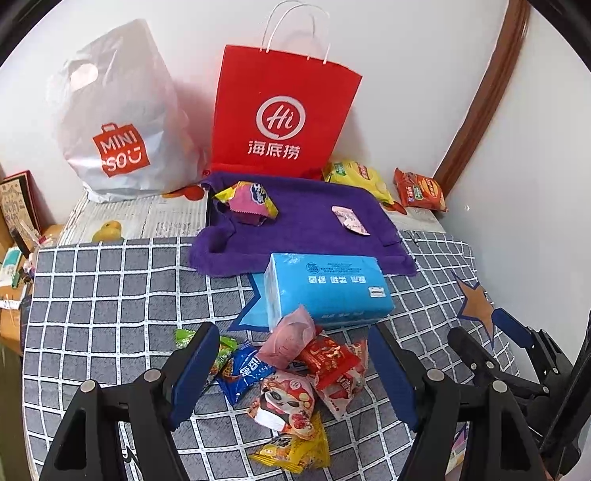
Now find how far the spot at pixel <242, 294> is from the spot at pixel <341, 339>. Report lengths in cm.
14.4 centimetres or so.
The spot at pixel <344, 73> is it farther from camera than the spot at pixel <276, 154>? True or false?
False
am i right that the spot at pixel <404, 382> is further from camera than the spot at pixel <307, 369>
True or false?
False
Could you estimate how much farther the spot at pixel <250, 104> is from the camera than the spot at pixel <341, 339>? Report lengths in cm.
Something like 5.6 centimetres.
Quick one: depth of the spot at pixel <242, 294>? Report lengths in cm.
It's about 30.7 centimetres away.
